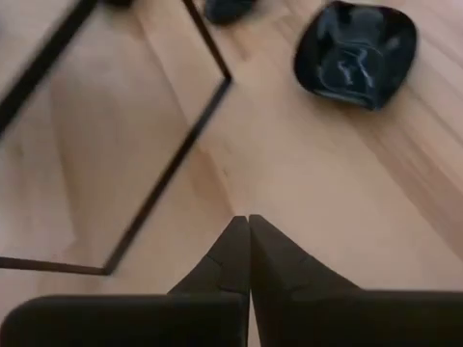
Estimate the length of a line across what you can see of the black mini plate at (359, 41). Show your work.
Real size ≈ 8.1 cm
Edge pixels: (303, 37), (410, 67)
Apparent size = √((410 - 303)² + (67 - 37)²) = 111 px
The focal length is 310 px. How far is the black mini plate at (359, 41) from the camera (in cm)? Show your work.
Depth = focal length × real size / apparent size = 310 × 8.1 / 111 = 22.6 cm
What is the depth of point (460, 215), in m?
0.191
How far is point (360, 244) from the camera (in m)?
0.203
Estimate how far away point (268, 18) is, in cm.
30.1
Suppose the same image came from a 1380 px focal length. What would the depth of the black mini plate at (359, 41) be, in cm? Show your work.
Depth = focal length × real size / apparent size = 1380 × 8.1 / 111 = 100.7 cm
